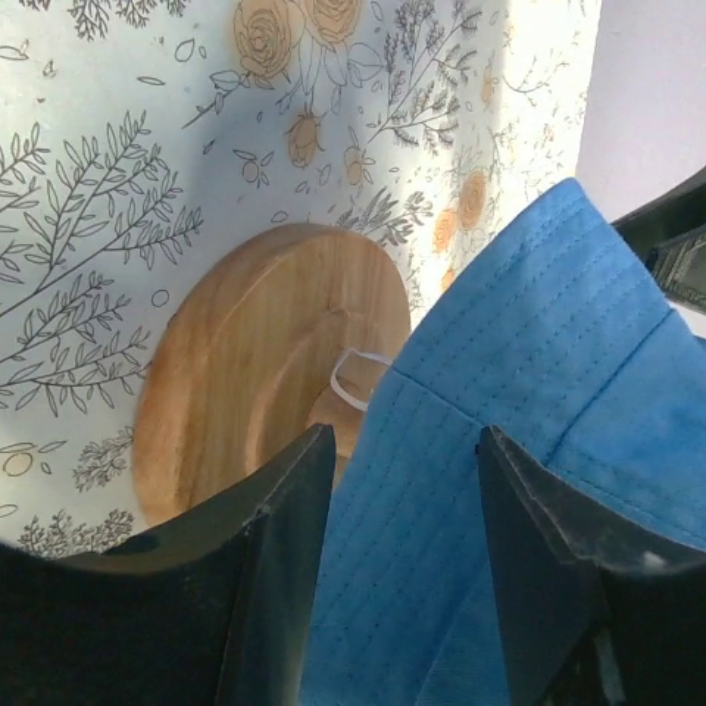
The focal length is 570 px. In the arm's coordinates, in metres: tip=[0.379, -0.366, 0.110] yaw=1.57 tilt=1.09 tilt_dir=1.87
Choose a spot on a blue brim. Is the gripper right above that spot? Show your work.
Blue brim: at (606, 441)
Spot straight below the gripper: (404, 432)
Gap right in the picture ≈ 0.022 m
Gap up in the picture ≈ 0.000 m
Picture right, in the arm's axes = (cos(yaw), sin(yaw)) = (cos(1.57), sin(1.57)) = (0.001, 1.000)
Picture up, in the arm's axes = (-sin(yaw), cos(yaw)) = (-1.000, 0.001)
Move = gap right × picture right + gap up × picture up = 0.022 × (0.001, 1.000) + 0.000 × (-1.000, 0.001) = (0.000, 0.022) m
Target = tip + move = (0.379, -0.366) + (0.000, 0.022) = (0.379, -0.344) m
Length of the move = √(0.000² + 0.022²) = 0.022 m
Lined up (within 0.02 m)? 0.022 ≥ 0.02, so no
